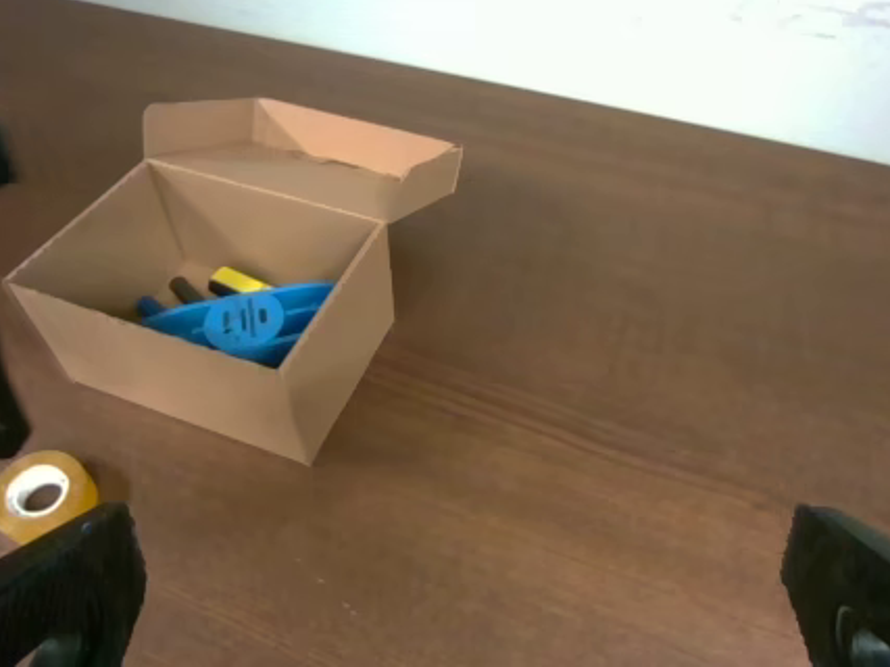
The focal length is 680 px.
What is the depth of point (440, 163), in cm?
52.1
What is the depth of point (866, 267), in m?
0.57
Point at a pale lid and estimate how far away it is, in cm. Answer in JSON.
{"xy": [361, 167], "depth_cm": 57.7}
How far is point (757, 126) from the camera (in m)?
0.69
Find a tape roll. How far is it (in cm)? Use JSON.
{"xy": [46, 467], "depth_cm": 41.2}
